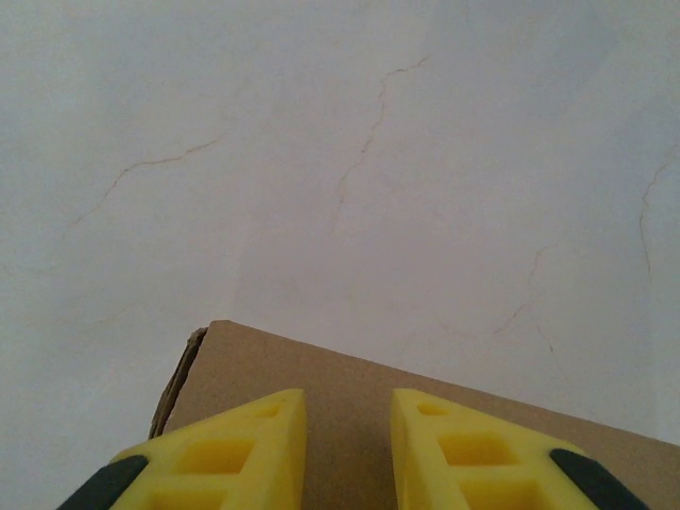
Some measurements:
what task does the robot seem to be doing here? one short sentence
The gripper seems to be reaching toward a piece of cardboard, perhaps to grasp it.

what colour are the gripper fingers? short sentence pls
The gripper fingers are yellow with black parts on the outer sides.

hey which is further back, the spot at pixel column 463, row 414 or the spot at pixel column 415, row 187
the spot at pixel column 415, row 187

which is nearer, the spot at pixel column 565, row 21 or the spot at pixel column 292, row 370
the spot at pixel column 292, row 370

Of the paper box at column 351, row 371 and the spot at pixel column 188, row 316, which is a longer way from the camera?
the spot at pixel column 188, row 316

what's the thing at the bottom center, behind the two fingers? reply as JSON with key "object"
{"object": "piece of cardboard, possibly part of a box"}

